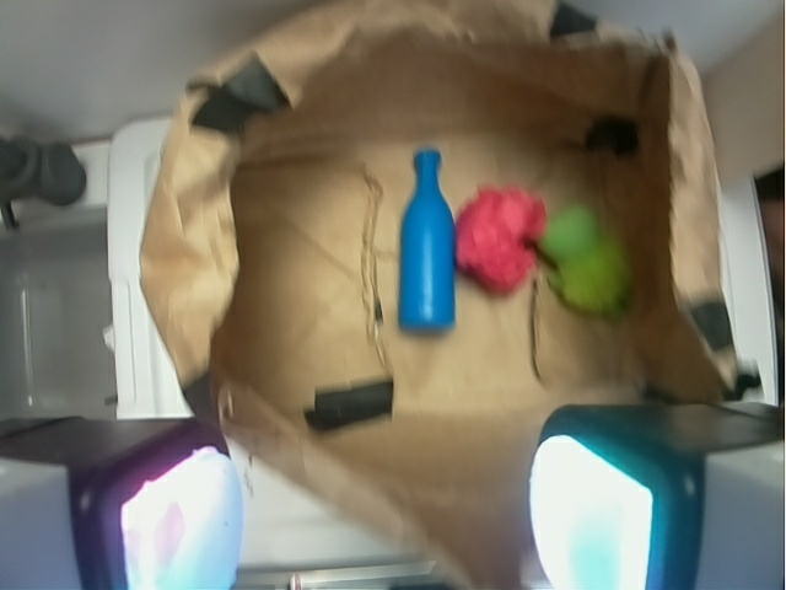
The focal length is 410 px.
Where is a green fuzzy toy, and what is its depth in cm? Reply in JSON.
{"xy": [588, 263], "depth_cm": 23.0}
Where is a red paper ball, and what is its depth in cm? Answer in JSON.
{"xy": [499, 236], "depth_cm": 21.9}
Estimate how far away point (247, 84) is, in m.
0.155
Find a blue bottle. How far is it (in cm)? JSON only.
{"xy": [428, 248], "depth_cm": 23.1}
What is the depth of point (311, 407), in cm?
25.3
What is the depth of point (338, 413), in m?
0.249
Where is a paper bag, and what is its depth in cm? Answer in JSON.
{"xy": [184, 234], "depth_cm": 15.5}
